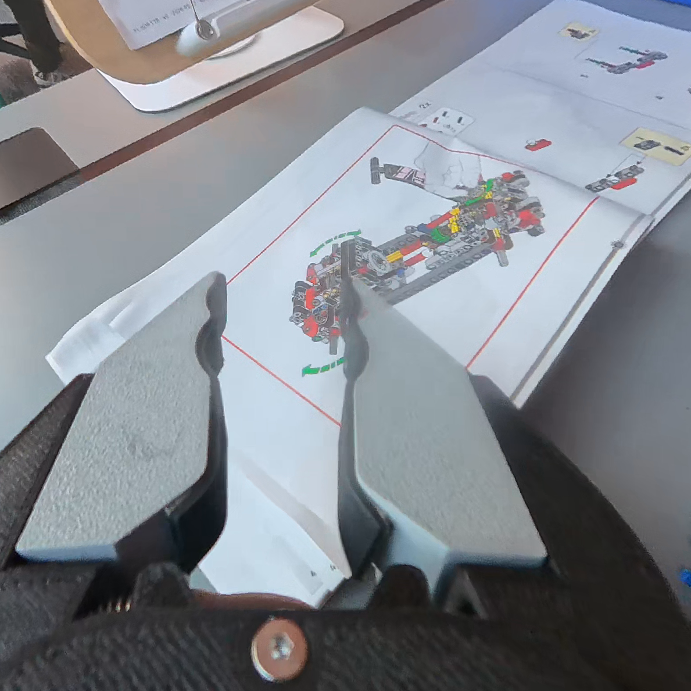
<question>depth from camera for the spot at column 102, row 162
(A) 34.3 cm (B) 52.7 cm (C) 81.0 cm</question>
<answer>A</answer>
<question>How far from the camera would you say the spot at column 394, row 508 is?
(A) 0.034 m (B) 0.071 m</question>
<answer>B</answer>
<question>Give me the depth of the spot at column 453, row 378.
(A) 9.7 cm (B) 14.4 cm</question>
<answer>A</answer>
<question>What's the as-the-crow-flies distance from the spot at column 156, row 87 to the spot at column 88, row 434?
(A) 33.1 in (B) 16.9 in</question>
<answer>B</answer>
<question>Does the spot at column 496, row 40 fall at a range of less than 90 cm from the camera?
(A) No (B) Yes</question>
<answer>B</answer>
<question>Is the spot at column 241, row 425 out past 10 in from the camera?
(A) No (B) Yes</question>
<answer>A</answer>
